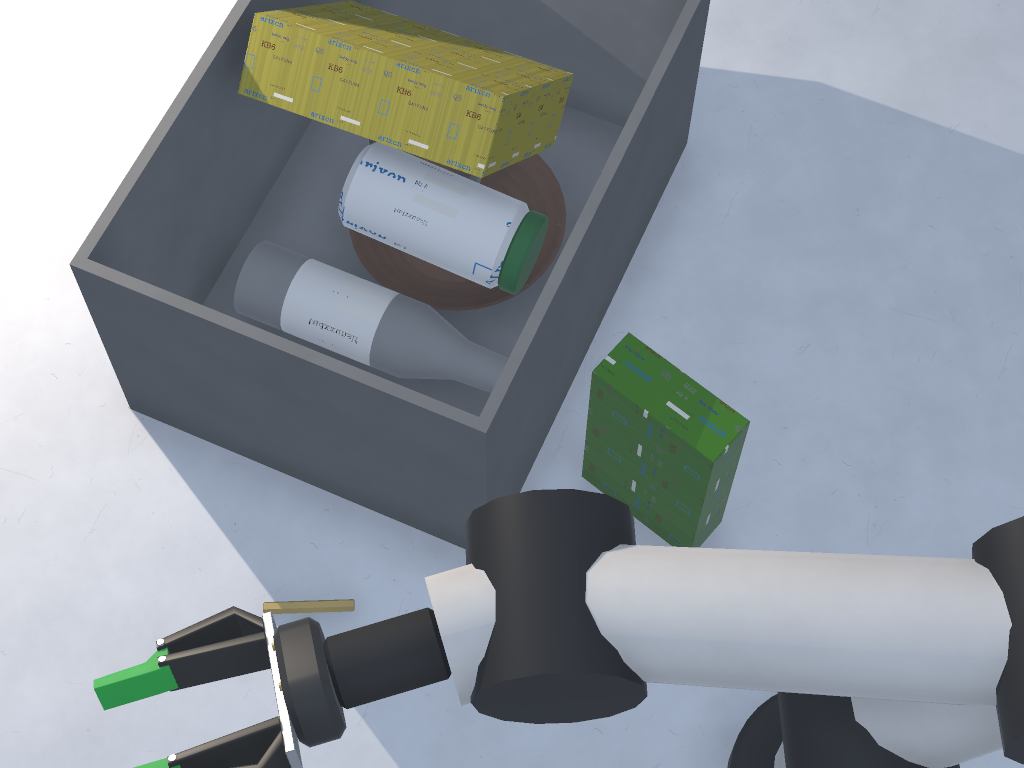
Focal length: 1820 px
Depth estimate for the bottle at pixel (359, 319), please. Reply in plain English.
I'd estimate 136 cm.
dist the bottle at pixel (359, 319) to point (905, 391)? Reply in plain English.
42 cm
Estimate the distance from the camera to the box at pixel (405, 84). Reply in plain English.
About 125 cm from the camera.
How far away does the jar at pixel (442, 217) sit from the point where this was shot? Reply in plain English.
It's 133 cm away.
